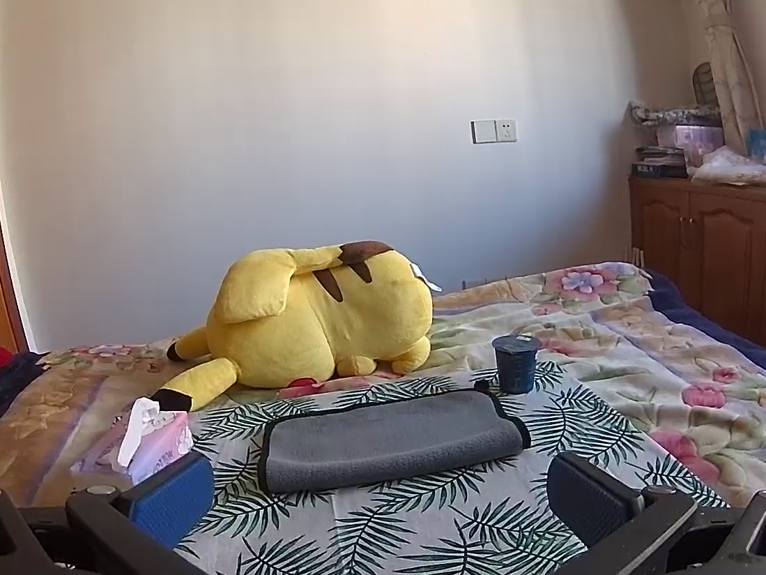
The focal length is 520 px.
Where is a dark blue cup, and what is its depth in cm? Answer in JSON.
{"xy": [514, 365], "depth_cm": 68.9}
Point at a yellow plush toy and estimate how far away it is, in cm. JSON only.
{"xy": [310, 322], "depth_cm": 83.9}
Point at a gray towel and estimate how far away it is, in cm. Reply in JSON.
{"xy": [390, 437], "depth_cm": 60.1}
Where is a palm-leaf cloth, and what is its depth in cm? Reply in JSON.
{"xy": [380, 541], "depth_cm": 44.0}
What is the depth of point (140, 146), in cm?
164.9
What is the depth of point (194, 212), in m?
1.76
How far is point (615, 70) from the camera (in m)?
1.76
